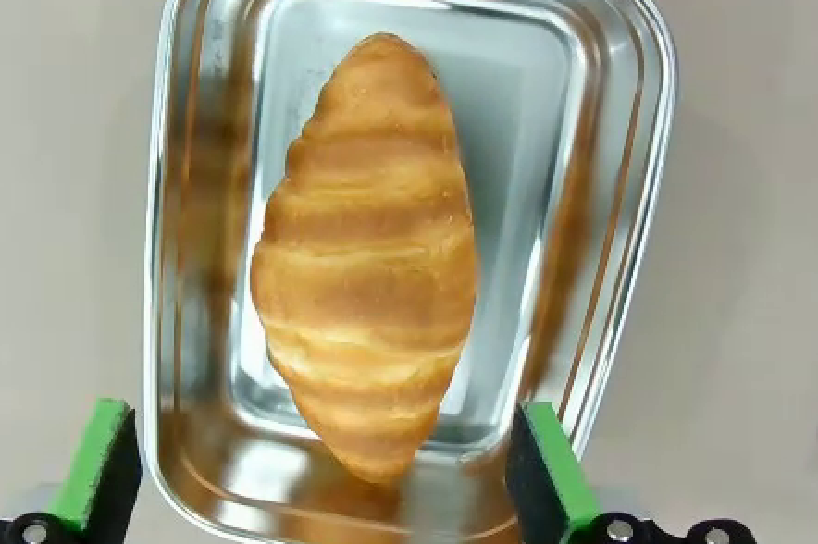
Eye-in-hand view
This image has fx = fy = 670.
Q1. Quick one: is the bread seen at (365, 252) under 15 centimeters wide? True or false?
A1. True.

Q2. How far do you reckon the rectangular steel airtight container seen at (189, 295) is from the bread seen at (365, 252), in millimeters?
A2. Looks like 57 millimeters.

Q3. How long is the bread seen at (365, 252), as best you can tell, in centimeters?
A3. Around 12.1 centimeters long.

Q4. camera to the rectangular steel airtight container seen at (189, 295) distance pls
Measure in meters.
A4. I'd estimate 0.200 meters.

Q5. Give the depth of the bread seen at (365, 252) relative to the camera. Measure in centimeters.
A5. Looks like 18.3 centimeters.

